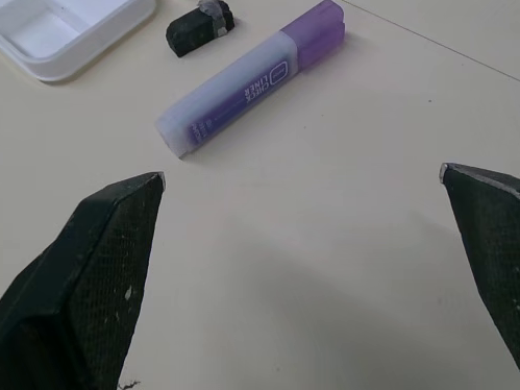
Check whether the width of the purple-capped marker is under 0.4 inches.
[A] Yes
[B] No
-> B
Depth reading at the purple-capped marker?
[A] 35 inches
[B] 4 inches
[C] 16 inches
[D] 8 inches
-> D
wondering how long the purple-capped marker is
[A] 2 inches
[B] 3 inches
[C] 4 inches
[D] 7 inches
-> C
